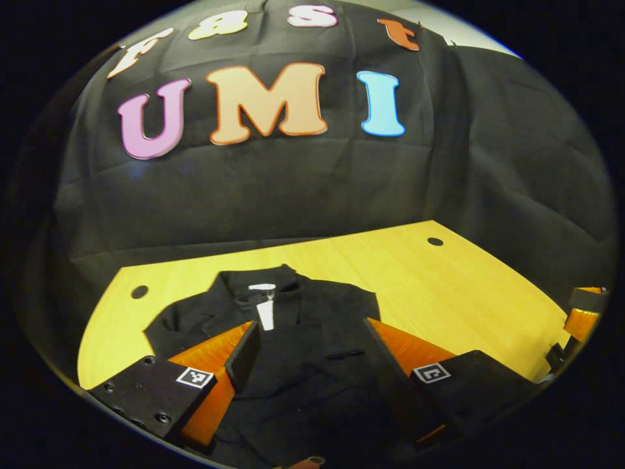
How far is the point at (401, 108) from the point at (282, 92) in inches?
15.7 in
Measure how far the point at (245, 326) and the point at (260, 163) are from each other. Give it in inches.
21.0 in
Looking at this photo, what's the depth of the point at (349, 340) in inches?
9.4 in
